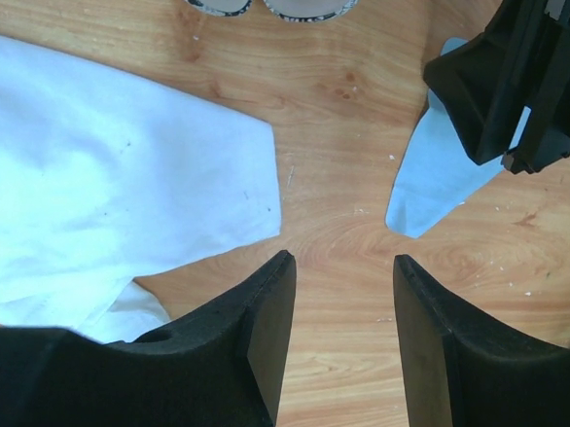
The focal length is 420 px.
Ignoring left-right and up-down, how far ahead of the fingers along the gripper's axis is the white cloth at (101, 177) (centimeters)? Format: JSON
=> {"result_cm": 5}
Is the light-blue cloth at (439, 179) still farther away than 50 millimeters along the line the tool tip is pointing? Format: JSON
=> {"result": true}
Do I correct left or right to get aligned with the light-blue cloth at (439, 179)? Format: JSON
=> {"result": "right"}
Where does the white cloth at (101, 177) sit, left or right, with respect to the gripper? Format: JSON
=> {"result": "left"}
